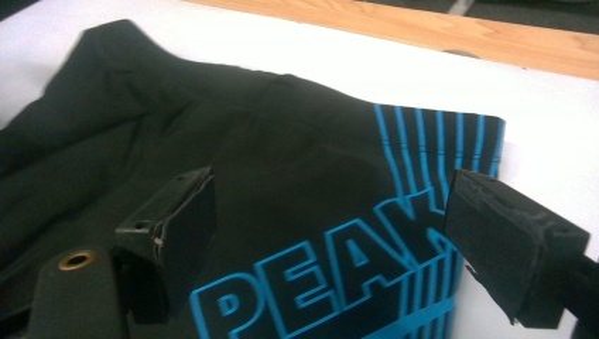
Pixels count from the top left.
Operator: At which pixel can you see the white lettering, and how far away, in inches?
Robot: I'd need a view that shows the white lettering, and this one doesn't.
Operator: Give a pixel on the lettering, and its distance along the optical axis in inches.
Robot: column 332, row 260, 6.0 inches
